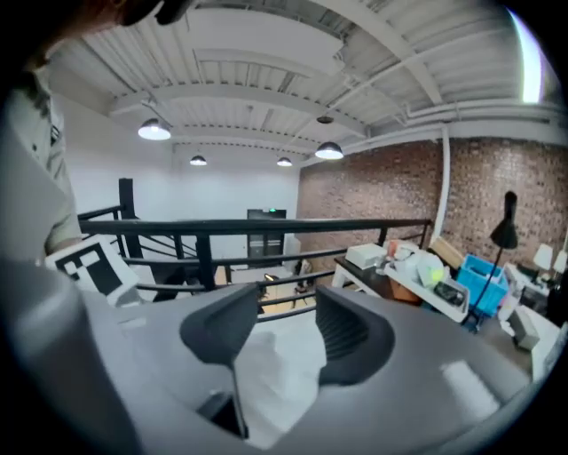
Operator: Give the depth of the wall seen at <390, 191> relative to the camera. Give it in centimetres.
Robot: about 232.3 cm
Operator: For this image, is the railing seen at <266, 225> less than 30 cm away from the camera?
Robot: no
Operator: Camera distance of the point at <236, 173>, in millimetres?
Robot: about 5412 mm
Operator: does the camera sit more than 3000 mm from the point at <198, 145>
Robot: yes
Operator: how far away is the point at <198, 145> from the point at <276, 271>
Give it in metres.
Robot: about 6.675 m
